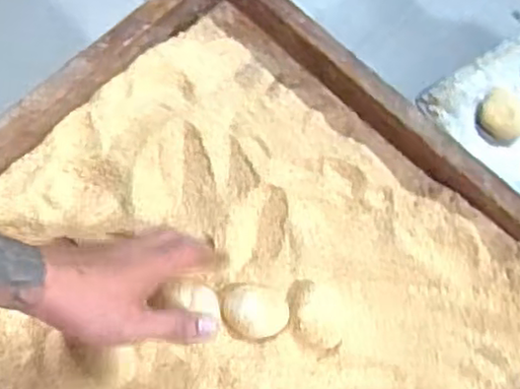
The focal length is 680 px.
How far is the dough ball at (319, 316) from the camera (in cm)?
54.8
